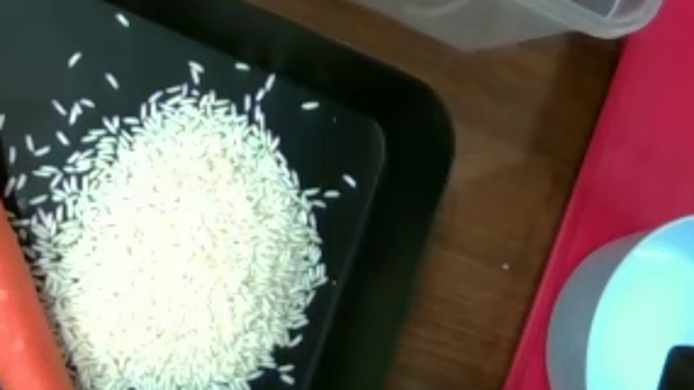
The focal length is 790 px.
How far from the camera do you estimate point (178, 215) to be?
295mm

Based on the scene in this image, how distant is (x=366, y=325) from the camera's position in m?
0.30

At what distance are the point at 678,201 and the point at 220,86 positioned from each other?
21.6 centimetres

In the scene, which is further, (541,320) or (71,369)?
(541,320)

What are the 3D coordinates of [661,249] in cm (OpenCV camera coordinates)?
(13.5, 2.3, 35.8)

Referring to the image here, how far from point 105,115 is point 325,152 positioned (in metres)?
0.09

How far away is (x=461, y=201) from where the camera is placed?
1.117 feet

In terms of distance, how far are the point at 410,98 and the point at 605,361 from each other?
14.8 centimetres

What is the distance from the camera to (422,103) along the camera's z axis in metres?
0.29

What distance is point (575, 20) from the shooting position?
24.8 centimetres

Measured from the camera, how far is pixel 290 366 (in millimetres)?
312

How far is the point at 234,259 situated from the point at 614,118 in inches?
7.19

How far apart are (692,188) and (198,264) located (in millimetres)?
230

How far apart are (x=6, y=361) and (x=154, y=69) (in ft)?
0.38

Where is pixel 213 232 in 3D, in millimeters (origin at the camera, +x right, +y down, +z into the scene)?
(-51, 14, 299)

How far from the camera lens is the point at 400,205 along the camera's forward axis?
30.9 cm

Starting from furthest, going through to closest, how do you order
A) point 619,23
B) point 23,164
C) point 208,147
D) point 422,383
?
point 422,383, point 208,147, point 23,164, point 619,23

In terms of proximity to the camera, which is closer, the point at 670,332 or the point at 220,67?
the point at 220,67

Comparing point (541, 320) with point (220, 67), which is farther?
point (541, 320)

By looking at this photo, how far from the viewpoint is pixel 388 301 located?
29.7 cm

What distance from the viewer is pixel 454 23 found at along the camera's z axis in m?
0.30

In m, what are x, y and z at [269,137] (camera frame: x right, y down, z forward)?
(-0.031, -0.023, 0.309)

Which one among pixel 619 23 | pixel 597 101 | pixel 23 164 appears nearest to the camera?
pixel 619 23
